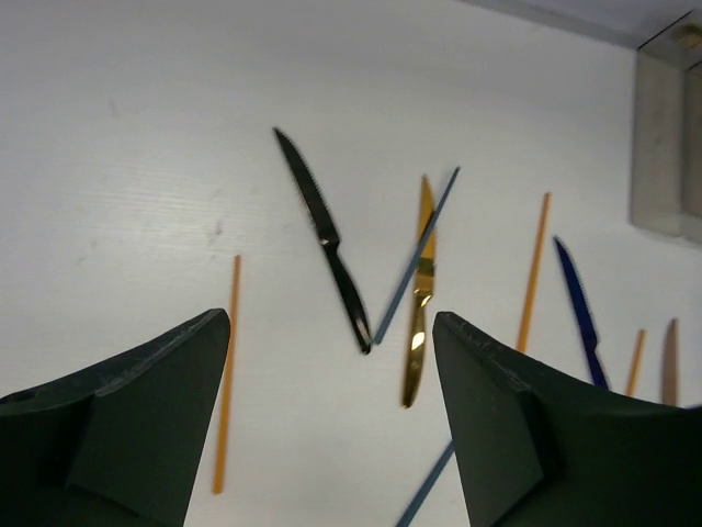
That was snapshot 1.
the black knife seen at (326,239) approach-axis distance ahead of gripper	0.180 meters
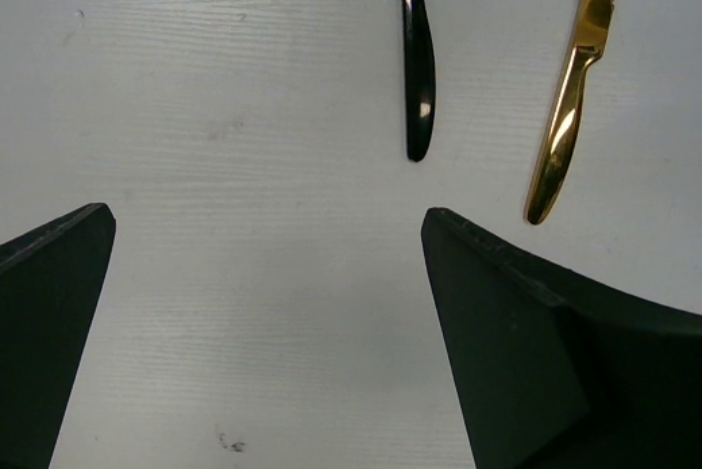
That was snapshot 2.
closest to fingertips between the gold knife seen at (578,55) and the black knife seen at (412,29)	the black knife
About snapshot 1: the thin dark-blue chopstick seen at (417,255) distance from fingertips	0.263 meters
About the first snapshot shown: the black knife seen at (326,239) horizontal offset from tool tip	left by 0.013 meters
